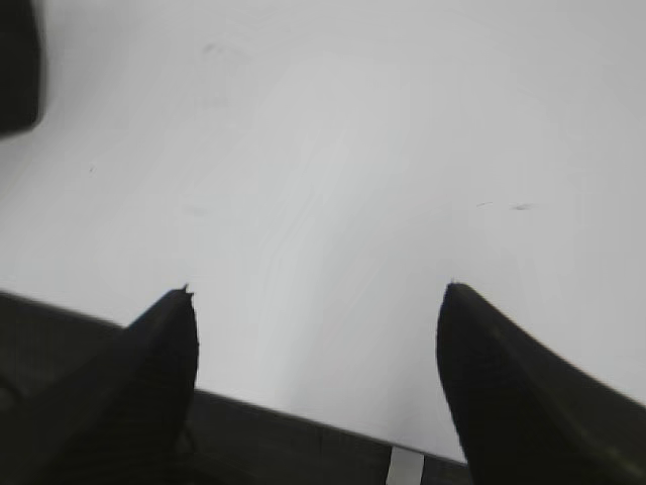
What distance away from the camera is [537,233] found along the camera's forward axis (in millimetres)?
351

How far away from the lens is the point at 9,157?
15.22 inches

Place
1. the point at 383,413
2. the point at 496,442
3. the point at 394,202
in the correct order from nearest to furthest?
the point at 496,442 < the point at 383,413 < the point at 394,202

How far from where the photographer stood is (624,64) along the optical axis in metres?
0.437

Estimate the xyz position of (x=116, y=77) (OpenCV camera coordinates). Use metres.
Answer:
(-0.179, -0.126, 0.429)

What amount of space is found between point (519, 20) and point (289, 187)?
278mm

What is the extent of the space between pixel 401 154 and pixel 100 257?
23.2 centimetres

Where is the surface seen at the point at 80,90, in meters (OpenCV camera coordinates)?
(-0.207, -0.113, 0.421)

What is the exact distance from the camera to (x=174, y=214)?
14.20 inches

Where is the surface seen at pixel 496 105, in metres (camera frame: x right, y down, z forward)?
(0.141, -0.098, 0.411)

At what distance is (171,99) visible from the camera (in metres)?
0.416

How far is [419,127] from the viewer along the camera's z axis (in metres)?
0.400

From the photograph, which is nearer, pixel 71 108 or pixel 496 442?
pixel 496 442

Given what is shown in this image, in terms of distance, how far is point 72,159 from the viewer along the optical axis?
1.267 ft

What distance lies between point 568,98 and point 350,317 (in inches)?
10.48

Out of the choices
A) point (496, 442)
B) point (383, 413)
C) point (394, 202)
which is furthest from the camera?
point (394, 202)

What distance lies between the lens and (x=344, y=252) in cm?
34.5

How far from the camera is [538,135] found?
15.57 inches

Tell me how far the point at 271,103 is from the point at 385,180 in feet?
0.391

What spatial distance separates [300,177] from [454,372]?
0.902 feet

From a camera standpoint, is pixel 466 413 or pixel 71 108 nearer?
pixel 466 413

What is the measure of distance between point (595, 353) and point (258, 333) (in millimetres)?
209
